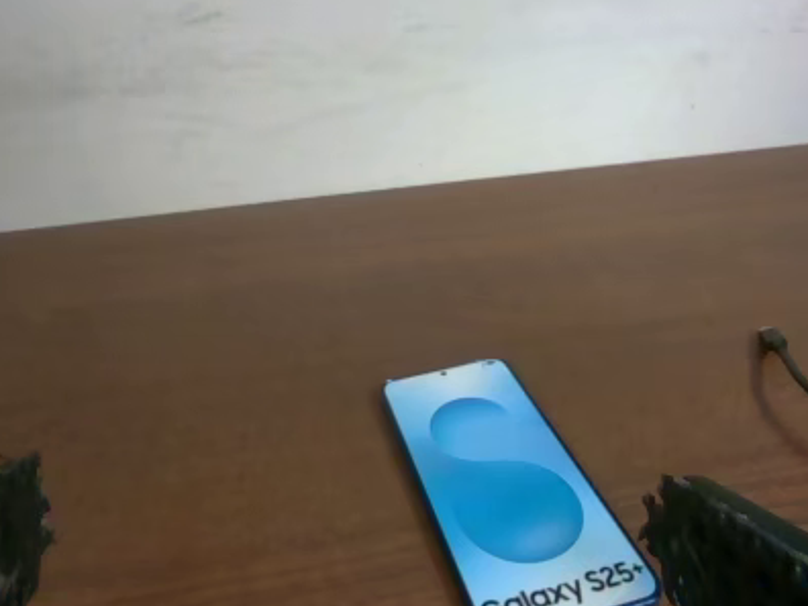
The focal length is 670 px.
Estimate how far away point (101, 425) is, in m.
0.373
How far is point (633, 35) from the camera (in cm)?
59.3
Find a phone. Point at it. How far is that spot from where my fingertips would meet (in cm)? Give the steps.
Where the fingertips would meet: at (356, 505), depth ≈ 9.5 cm
Phone: at (553, 572), depth ≈ 27.0 cm
Forward = object depth - fingertip depth = 27.0 - 9.5 = 17.5 cm
Right of the fingertips ≈ 7.9 cm
Down from the fingertips ≈ 9.0 cm
Straight-line distance = √(forward² + right² + down²) = √(17.5² + 7.9² + 9.0²) = 21.2 cm
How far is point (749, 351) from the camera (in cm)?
39.0
